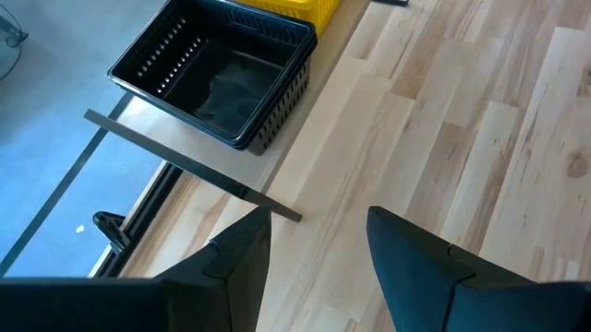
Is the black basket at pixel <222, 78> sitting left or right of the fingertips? Left.
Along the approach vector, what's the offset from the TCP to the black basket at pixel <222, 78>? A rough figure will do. Around 21 centimeters.
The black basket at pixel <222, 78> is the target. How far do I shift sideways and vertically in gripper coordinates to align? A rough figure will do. Left: 9 centimeters, up: 4 centimeters.
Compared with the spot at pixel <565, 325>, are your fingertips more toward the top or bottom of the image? Top.
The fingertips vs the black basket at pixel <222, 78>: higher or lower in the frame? Lower.
